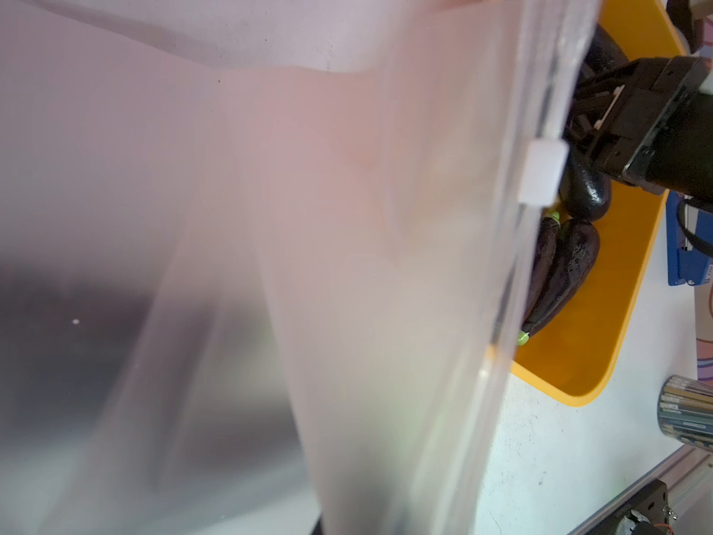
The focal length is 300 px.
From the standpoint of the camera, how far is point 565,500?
1.122 ft

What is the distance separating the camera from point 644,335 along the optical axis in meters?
0.40

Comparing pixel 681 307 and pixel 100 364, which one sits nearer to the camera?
pixel 100 364

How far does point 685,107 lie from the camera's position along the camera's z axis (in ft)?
0.60

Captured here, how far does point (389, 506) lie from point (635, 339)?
0.49m

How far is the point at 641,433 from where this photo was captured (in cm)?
40.1

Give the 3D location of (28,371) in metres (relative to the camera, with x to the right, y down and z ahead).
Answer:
(-0.168, 0.050, 0.157)

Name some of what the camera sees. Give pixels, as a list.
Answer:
- bag [350,232]

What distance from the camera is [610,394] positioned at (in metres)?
0.37

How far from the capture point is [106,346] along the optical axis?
0.554ft

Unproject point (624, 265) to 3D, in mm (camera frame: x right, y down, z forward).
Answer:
(249, -2, 272)

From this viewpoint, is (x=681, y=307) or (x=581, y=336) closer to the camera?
(x=581, y=336)

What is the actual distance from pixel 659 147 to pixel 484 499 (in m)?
0.31

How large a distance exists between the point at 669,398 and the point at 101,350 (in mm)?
637

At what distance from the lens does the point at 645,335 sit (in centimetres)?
40.1

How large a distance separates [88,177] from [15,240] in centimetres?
4.3

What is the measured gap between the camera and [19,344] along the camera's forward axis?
155mm

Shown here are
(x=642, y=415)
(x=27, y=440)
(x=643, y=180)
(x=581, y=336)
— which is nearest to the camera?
(x=27, y=440)
